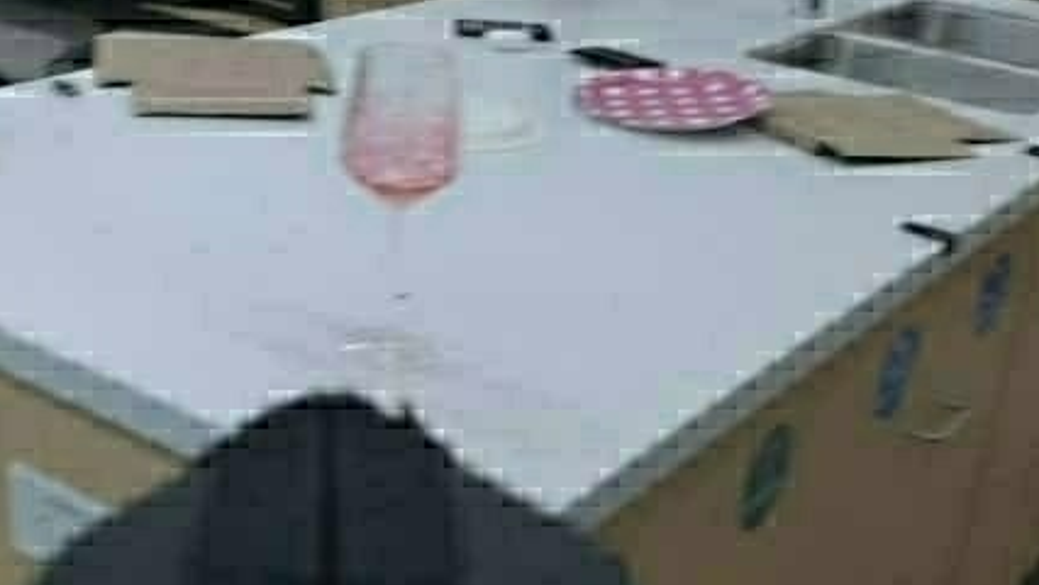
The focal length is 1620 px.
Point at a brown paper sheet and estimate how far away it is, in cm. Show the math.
Position in the image: (213, 71)
Edges: (95, 72), (322, 76)
Apparent size = sqrt((322 - 95)**2 + (76 - 72)**2) = 227 px
Physical size ~ 24.2 cm
Distance = focal length * physical size / apparent size = 1620 * 24.2 / 227 = 172.7 cm
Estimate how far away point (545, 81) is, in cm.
184.8
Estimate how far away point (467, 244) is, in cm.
132.0
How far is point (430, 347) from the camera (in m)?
1.125
